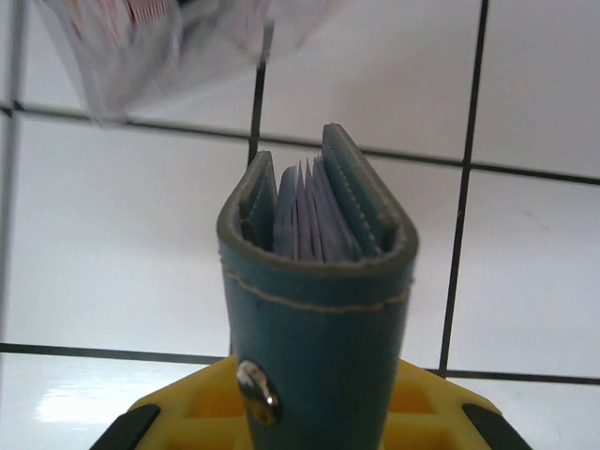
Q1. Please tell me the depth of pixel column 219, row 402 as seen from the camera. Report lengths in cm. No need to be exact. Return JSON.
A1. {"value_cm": 7}

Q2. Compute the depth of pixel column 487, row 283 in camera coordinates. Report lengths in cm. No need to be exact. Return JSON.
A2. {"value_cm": 18}

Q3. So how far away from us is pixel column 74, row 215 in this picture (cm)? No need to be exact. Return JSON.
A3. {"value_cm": 16}

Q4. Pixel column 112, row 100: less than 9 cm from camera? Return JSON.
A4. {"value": false}

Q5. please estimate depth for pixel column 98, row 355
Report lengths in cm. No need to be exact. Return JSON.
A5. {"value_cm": 16}

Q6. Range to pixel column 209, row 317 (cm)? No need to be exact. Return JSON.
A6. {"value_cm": 17}

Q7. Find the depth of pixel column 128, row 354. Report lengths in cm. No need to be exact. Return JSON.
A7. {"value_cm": 16}

